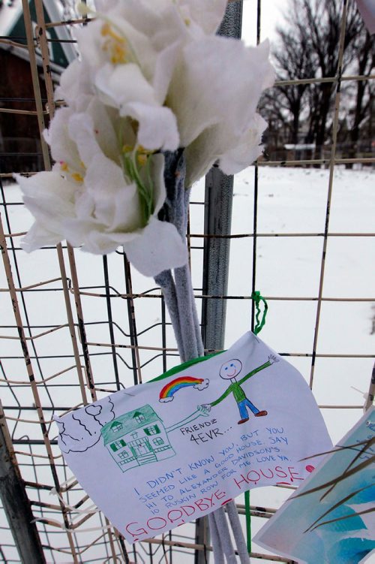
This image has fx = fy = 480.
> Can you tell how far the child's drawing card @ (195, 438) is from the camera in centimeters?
54.8 cm
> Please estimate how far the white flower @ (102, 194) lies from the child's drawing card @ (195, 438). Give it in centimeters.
30.9 cm
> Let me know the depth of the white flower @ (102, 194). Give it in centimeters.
37.6 cm
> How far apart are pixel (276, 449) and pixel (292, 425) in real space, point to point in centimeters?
3.7 cm
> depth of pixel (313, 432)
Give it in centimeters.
55.5 cm
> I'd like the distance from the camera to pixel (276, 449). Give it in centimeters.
56.8 cm
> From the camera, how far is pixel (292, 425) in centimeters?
55.7 cm
